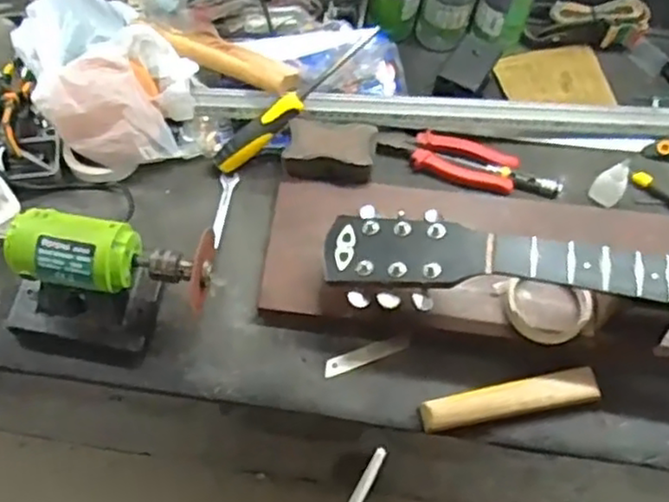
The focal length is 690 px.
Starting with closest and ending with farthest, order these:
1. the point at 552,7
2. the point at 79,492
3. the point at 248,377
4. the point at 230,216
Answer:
1. the point at 248,377
2. the point at 230,216
3. the point at 552,7
4. the point at 79,492

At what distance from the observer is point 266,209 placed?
81.5 cm

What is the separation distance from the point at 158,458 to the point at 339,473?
0.392 metres

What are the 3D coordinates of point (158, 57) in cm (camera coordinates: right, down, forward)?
(-19.8, -21.8, 77.1)

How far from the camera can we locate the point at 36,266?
0.667 metres

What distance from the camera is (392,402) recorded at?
732 millimetres

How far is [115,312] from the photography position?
73.6 centimetres

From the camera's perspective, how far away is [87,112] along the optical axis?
0.780 meters

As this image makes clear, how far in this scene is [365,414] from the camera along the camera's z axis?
2.389ft

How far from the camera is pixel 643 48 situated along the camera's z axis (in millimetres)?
936

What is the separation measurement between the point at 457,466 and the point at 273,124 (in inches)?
35.57

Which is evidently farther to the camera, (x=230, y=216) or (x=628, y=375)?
(x=230, y=216)

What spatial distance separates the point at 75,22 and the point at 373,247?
17.64 inches

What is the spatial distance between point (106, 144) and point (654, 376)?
2.172ft

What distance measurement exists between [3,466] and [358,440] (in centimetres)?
75.5

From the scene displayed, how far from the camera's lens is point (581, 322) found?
2.427 feet

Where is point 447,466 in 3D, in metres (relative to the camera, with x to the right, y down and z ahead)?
(0.228, 0.439, 1.420)

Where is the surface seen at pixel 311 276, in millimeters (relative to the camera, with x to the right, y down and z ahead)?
(-25, 29, 775)

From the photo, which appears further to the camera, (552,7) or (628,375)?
(552,7)

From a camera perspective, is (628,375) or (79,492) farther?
(79,492)

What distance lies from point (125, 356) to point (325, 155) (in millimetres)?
319

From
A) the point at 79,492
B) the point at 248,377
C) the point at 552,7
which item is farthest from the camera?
the point at 79,492

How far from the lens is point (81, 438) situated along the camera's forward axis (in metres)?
1.455
